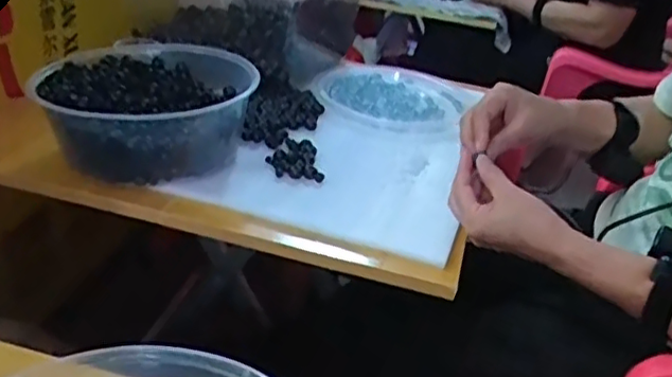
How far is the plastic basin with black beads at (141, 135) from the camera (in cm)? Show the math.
Endpoints: (25, 88), (257, 88)
Real size ≈ 26.1 cm
Apparent size = 257 - 25 = 232 px
Focal length ≈ 660 px
Depth = focal length × real size / apparent size = 660 × 26.1 / 232 = 74.2 cm
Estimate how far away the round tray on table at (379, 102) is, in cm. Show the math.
Endpoints: (314, 84), (461, 115)
Real size ≈ 22.5 cm
Apparent size = √((461 - 314)² + (115 - 84)²) = 150 px
Depth = focal length × real size / apparent size = 660 × 22.5 / 150 = 99.0 cm
